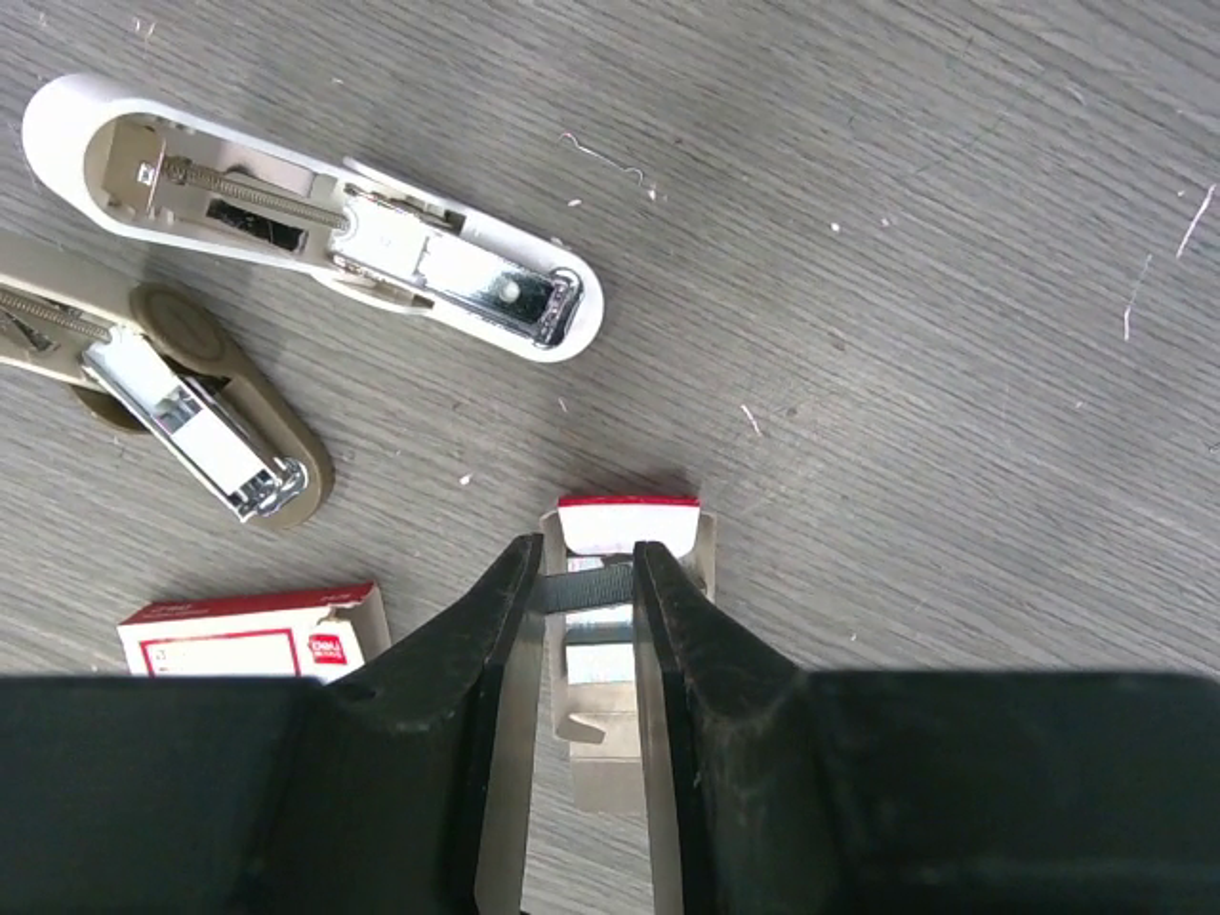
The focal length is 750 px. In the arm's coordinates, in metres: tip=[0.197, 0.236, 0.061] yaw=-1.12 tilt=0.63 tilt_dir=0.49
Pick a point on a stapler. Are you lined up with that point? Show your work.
Stapler: at (142, 353)
Spot straight below the gripper: (595, 499)
Gap right in the picture ≈ -0.104 m
Gap up in the picture ≈ 0.037 m
Picture right, in the arm's axes = (cos(yaw), sin(yaw)) = (cos(-1.12), sin(-1.12)) = (0.436, -0.900)
Picture up, in the arm's axes = (-sin(yaw), cos(yaw)) = (0.900, 0.436)
Move = gap right × picture right + gap up × picture up = -0.104 × (0.436, -0.900) + 0.037 × (0.900, 0.436) = (-0.012, 0.110) m
Target = tip + move = (0.197, 0.236) + (-0.012, 0.110) = (0.185, 0.346) m
Distance to move = √((-0.012)² + 0.110²) = 0.111 m
Lined up (within 0.02 m)? 0.111 ≥ 0.02, so no
